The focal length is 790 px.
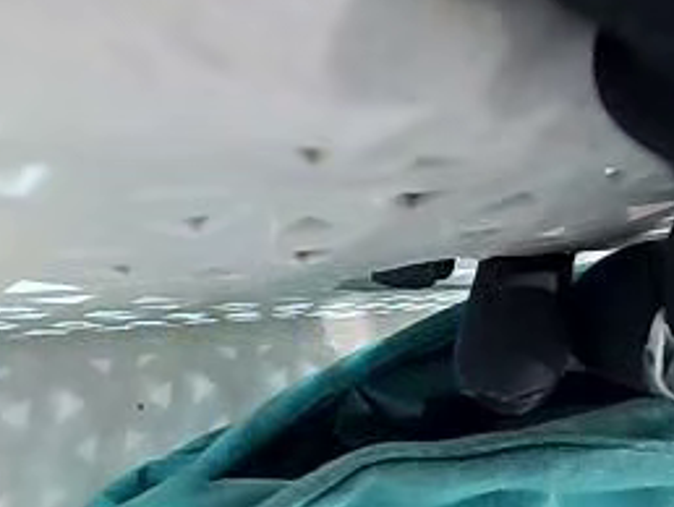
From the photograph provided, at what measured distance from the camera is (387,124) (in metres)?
0.09

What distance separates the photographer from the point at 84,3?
0.210ft

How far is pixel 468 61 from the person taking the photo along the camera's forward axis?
80mm

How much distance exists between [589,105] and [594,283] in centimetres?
5.2

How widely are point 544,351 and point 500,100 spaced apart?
5.9 cm

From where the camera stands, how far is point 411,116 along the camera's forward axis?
87 mm

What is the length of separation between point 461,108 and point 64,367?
0.19 metres

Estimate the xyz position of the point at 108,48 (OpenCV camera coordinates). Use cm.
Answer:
(-1.9, -1.7, 6.9)

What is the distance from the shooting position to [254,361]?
0.27 meters

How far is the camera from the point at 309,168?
98 mm

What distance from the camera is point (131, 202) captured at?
100 millimetres

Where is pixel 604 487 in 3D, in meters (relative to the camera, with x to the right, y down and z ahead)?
(0.046, 0.040, 0.132)

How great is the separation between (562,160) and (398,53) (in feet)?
0.12

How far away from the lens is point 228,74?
0.246ft

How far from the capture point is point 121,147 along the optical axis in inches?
3.28

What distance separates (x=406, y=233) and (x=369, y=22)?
0.06 metres

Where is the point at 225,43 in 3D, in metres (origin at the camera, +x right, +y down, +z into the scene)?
(-0.010, -0.019, 0.071)
